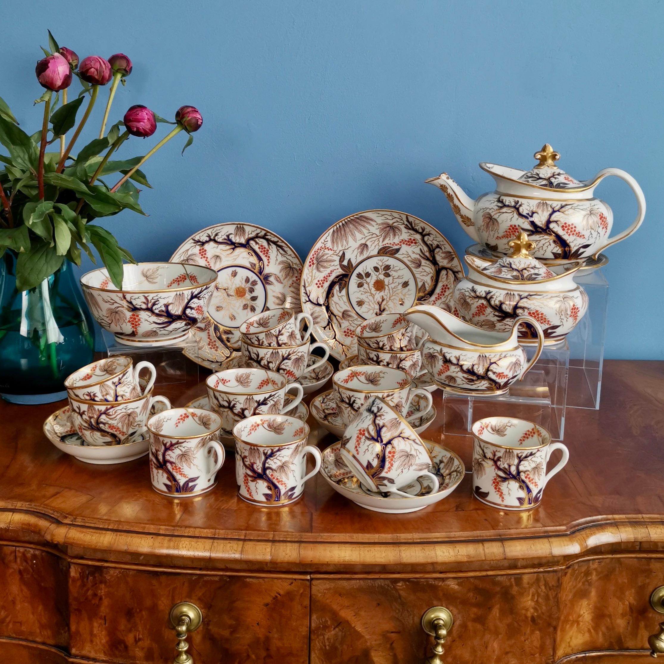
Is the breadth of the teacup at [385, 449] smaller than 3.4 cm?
No.
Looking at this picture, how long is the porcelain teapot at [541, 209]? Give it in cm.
25.5 cm.
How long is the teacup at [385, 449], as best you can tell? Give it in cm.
11.3 cm.
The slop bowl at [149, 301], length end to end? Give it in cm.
14.8 cm.
